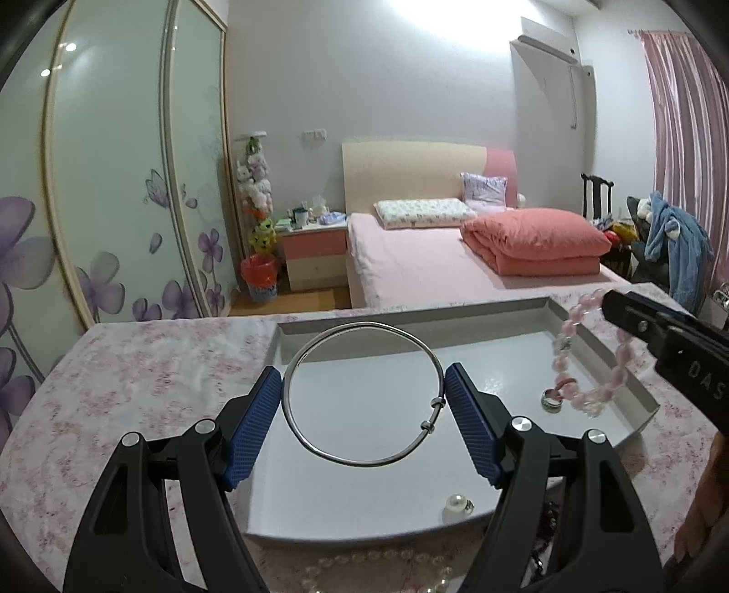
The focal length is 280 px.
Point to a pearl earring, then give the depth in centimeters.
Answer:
(456, 503), 13.3 centimeters

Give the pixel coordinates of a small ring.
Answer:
[550,404]

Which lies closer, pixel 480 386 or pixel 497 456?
pixel 497 456

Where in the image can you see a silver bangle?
(431, 358)

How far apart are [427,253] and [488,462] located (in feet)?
4.553

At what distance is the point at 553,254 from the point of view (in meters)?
1.043

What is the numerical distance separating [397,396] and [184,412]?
0.200m

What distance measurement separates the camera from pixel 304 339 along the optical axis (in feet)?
0.926

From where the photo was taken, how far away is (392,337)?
0.291 metres

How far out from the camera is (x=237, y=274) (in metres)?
2.040

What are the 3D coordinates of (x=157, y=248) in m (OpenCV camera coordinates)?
(-0.961, -0.224, 1.045)

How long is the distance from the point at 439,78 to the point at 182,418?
2.525 meters

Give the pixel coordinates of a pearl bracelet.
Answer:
(375, 555)

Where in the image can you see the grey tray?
(633, 384)

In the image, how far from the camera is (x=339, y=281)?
80.51 inches

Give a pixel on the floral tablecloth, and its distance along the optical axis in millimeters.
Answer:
(137, 365), 261 millimeters

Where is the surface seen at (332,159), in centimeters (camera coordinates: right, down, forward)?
(-23.7, -104.5, 195.8)

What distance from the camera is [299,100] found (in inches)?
67.40

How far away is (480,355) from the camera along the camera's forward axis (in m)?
0.269

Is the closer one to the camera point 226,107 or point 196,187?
point 196,187

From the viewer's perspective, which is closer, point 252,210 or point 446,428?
point 446,428

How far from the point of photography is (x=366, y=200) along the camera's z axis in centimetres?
205.5

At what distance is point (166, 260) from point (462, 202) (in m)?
2.057
